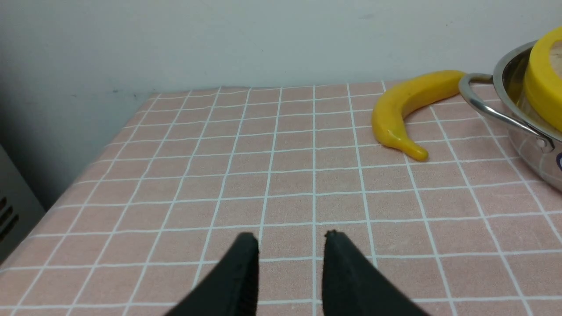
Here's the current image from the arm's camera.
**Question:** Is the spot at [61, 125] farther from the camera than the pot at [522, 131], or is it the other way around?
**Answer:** Of the spot at [61, 125] and the pot at [522, 131], the one with the larger depth is the spot at [61, 125].

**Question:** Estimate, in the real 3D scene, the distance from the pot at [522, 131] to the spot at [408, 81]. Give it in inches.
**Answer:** distance from the pot at [522, 131] to the spot at [408, 81] is roughly 7.1 inches

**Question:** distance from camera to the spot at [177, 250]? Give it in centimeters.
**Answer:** The estimated depth of the spot at [177, 250] from the camera is 34.2 centimeters.

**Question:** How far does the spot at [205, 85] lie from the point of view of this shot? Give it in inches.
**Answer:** The spot at [205, 85] has a depth from the camera of 23.5 inches.

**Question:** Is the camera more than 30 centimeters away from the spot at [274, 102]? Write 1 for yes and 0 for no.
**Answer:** 1

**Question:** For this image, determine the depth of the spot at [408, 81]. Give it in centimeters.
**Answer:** Seen from the camera, the spot at [408, 81] lies at a depth of 47.6 centimeters.

